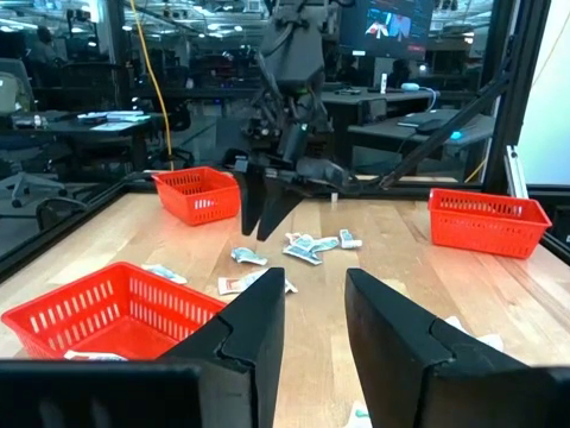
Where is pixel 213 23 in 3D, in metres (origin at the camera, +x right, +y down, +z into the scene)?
(-0.624, -1.646, 3.319)

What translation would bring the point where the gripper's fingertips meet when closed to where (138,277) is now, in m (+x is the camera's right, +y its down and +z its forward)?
(-0.150, 0.041, 0.256)

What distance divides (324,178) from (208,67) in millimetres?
3322

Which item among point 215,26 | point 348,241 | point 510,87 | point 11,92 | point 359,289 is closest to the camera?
point 359,289

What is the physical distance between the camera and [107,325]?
36.5 cm

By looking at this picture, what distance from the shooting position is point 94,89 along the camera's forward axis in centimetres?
327.3

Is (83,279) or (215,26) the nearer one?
(83,279)

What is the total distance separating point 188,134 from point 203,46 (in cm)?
77.5

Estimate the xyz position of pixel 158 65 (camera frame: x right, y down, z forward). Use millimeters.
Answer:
(-1117, -1302, 3380)

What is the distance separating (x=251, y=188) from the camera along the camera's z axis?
46.2 cm

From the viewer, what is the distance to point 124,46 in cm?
341.1

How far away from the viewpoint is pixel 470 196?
1.919 ft

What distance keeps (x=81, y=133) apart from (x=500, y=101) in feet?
5.756

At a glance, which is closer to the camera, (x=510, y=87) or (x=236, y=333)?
(x=236, y=333)

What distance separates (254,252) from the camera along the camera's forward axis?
20.94 inches

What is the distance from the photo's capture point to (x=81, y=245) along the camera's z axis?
54.4 cm

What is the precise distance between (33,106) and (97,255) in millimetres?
3389

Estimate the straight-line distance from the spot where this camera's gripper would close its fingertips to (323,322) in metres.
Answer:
0.293

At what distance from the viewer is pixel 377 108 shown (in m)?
1.229

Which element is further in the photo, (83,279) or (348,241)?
(348,241)

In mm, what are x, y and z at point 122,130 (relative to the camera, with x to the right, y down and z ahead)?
(-786, -405, 1853)

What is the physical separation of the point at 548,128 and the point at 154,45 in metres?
3.358

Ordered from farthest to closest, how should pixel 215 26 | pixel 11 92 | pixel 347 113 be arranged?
1. pixel 215 26
2. pixel 11 92
3. pixel 347 113

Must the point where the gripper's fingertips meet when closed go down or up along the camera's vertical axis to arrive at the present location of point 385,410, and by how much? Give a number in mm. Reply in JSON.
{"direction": "down", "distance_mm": 19}

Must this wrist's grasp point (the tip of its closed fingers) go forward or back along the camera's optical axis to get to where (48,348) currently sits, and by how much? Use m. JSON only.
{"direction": "forward", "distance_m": 0.168}

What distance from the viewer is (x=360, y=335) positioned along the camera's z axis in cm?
8.9

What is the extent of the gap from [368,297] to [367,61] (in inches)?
60.25
